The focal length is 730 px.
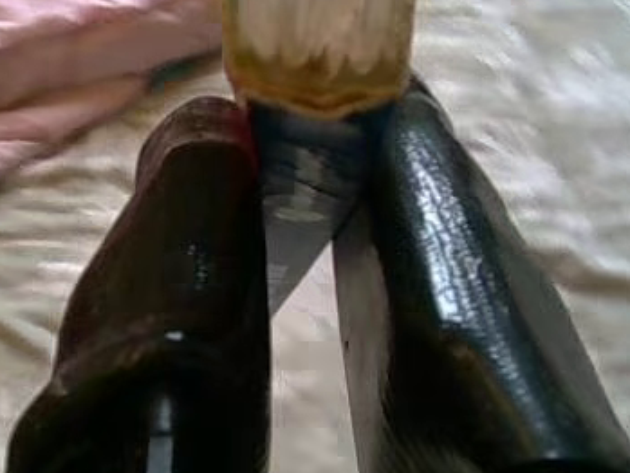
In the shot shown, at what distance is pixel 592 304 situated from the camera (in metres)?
0.43

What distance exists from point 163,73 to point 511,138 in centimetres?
26.3

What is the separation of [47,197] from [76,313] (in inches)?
17.39

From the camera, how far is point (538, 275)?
0.07 metres

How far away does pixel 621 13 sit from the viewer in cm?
56.9

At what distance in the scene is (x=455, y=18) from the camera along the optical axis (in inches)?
22.62

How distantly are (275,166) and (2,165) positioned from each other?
1.512 ft

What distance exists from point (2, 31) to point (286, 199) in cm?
47.5

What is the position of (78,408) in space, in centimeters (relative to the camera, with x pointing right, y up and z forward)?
(-2.3, -1.7, 6.8)

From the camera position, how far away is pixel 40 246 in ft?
1.51

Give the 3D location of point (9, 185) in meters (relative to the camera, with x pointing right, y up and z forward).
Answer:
(-0.213, 0.035, 0.489)

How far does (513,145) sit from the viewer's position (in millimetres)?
501

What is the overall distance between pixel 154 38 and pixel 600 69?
12.94 inches

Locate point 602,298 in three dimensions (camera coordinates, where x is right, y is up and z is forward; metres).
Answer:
(0.167, -0.037, 0.432)

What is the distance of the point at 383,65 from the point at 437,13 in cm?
54.7

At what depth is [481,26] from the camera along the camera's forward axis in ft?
1.86

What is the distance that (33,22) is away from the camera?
48.5cm

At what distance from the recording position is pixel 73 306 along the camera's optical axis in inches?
2.88
